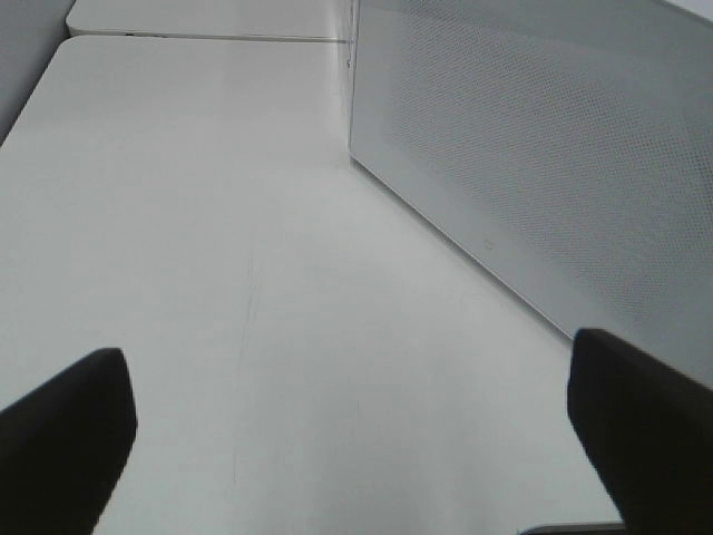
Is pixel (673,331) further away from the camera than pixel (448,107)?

No

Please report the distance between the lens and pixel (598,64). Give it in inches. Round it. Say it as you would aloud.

Twelve inches

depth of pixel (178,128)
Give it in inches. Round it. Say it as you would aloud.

Twenty-two inches

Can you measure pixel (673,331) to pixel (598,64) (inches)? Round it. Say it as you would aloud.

Seven inches

